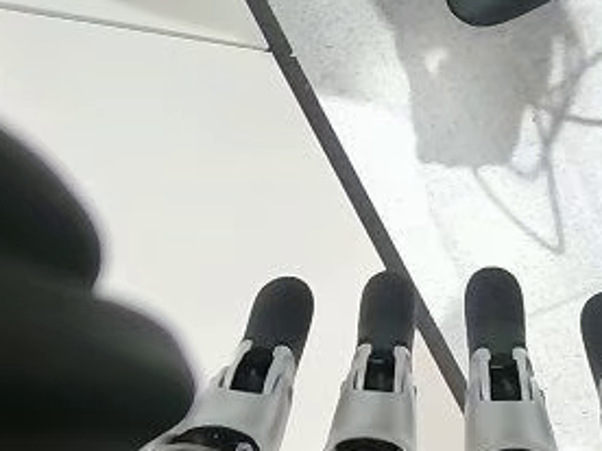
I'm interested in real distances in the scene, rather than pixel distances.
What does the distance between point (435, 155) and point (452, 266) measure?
100 millimetres

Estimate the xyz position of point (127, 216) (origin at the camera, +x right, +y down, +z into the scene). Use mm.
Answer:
(-79, -3, 316)

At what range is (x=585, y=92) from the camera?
0.516 m

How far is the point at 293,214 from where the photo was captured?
0.437 m

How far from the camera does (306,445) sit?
13.10 inches

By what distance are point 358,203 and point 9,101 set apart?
0.320m

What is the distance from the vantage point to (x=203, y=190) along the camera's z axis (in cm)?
37.3

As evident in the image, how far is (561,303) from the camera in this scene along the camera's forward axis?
0.542 meters

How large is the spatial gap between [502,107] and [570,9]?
0.088 meters

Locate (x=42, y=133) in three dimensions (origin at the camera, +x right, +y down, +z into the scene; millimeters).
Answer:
(-106, -37, 295)

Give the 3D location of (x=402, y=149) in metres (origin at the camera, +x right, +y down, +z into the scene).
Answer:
(0.090, -0.067, 0.583)

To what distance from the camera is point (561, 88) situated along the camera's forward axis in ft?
1.717

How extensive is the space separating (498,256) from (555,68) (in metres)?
0.160

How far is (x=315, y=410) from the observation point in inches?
13.98

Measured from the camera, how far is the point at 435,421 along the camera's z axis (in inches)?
18.31

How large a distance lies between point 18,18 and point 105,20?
6.3 cm

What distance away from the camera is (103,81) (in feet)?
1.145

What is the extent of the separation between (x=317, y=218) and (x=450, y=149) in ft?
0.562
